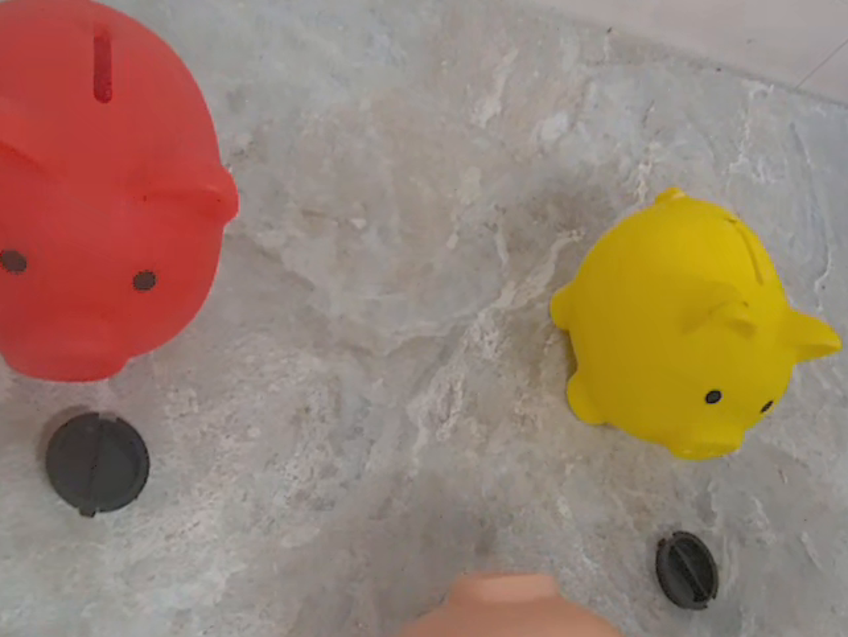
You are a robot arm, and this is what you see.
Q: I'd like to know the width of the yellow pig at (680, 331). Measure in m.
A: 0.115
Q: Check which of the yellow pig at (680, 331) and the red pig at (61, 181) is farther from the camera.
A: yellow pig
Q: Measure how far the yellow pig at (680, 331) and the red pig at (61, 181) are from each other. Measure in m.
A: 0.256
